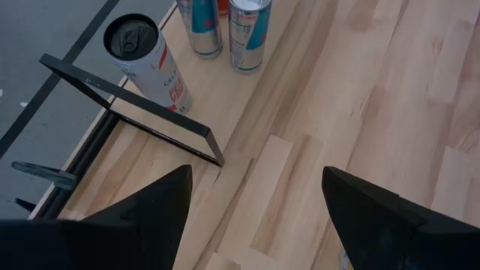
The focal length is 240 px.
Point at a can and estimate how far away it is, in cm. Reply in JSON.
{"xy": [133, 40], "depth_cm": 23.5}
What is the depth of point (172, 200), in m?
0.078
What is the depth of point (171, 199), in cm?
7.7
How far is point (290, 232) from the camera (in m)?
0.369
